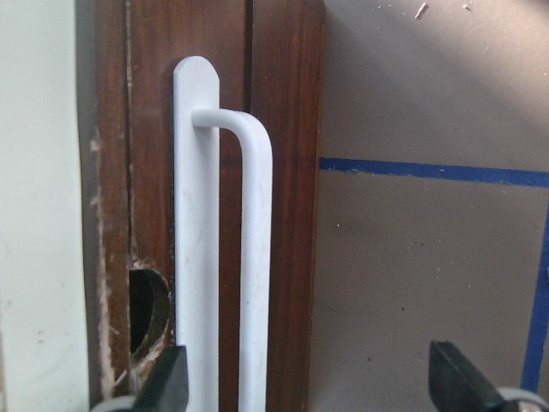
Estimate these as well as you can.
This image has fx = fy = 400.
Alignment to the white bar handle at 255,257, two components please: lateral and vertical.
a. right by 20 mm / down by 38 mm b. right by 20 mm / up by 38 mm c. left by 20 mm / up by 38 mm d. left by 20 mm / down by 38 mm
c. left by 20 mm / up by 38 mm
